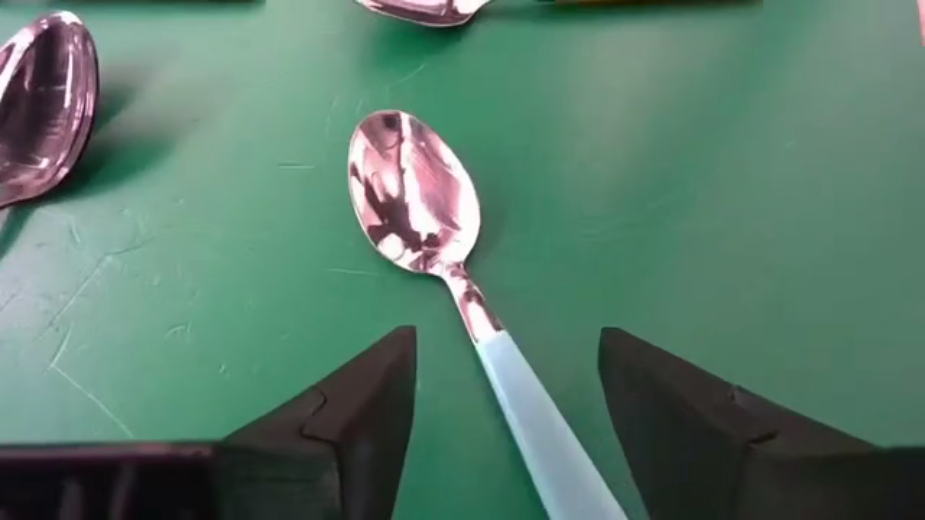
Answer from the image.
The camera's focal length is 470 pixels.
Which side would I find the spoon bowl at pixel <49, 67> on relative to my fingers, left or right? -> left
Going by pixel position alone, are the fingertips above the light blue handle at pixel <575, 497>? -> yes
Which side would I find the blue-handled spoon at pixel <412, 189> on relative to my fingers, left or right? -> left
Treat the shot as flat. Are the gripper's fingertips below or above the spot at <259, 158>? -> below
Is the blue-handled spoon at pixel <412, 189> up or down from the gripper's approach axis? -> up
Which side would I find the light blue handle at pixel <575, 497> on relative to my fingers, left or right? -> right
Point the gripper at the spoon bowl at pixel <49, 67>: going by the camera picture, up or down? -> up
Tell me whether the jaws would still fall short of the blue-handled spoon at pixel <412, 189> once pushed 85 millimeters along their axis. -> no
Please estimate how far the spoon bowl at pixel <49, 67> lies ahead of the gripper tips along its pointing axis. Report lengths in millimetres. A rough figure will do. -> 78 millimeters
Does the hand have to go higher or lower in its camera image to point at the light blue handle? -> down
